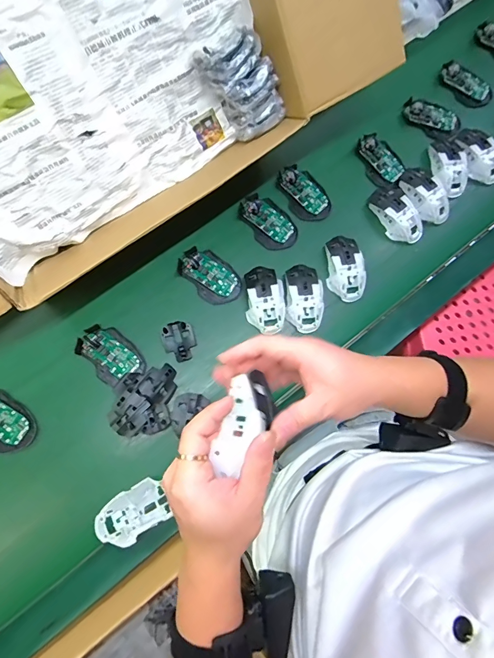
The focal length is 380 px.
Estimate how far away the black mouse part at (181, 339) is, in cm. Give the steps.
Endpoints: (179, 320), (179, 362)
Actual span ~ 7.0 cm
Apparent span = 362 - 320 = 42 px
Depth = focal length * actual span / apparent span = 380 * 7.0 / 42 = 63.3 cm
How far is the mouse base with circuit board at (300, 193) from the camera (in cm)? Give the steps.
Endpoints: (282, 169), (324, 218)
Actual span ~ 11.9 cm
Apparent span = sqrt((324 - 282)**2 + (218 - 169)**2) = 65 px
Depth = focal length * actual span / apparent span = 380 * 11.9 / 65 = 69.6 cm
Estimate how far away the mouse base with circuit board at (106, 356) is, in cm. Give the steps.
Endpoints: (93, 325), (142, 373)
Actual span ~ 11.1 cm
Apparent span = sqrt((142 - 93)**2 + (373 - 325)**2) = 69 px
Depth = focal length * actual span / apparent span = 380 * 11.1 / 69 = 61.1 cm
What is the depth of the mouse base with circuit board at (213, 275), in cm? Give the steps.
Endpoints: (186, 250), (233, 300)
Actual span ~ 11.9 cm
Apparent span = sqrt((233 - 186)**2 + (300 - 250)**2) = 69 px
Depth = focal length * actual span / apparent span = 380 * 11.9 / 69 = 65.5 cm
